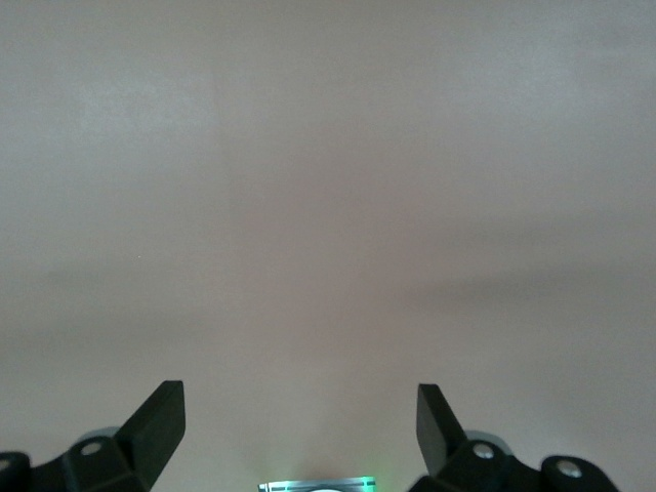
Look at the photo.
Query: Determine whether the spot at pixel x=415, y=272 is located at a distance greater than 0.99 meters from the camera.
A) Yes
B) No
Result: B
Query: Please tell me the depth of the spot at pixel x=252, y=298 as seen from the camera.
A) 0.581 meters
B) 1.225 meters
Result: A
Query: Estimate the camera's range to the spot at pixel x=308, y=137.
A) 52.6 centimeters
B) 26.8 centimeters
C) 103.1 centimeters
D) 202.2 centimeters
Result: A
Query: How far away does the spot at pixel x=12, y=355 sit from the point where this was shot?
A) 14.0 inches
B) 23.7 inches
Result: B
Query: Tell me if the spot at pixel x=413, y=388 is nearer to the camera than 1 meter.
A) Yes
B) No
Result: A
